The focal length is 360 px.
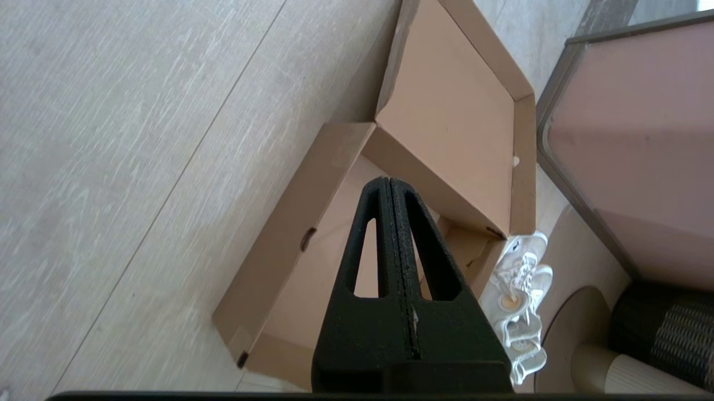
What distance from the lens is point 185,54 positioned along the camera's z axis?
1.247 ft

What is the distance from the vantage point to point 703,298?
3.103 feet

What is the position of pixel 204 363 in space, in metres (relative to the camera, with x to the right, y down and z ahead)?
(-0.194, 0.203, 0.463)

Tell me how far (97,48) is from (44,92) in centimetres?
6.1

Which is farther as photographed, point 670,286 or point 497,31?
point 670,286

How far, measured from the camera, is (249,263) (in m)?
0.449

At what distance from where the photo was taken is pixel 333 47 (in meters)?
0.467

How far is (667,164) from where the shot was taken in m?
0.569

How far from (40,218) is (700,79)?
84.6 centimetres

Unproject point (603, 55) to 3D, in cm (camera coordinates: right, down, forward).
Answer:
(45.7, -27.8, 65.8)

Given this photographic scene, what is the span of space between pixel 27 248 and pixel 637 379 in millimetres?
1198

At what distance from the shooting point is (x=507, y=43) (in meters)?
0.631

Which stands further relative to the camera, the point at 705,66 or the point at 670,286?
the point at 670,286

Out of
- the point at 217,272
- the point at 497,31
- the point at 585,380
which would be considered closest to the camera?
the point at 217,272

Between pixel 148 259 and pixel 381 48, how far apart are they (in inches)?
15.86

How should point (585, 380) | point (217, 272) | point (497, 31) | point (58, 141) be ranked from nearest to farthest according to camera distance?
point (58, 141) < point (217, 272) < point (497, 31) < point (585, 380)

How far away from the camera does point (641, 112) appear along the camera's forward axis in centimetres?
56.0

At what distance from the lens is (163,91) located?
14.86 inches

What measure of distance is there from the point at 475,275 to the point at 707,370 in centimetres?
78.7

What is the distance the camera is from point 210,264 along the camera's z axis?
17.42 inches

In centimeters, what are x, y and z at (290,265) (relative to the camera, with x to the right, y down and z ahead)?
(-6.7, 6.3, 37.8)

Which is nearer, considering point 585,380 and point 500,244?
point 500,244

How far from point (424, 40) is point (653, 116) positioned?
1.252 ft
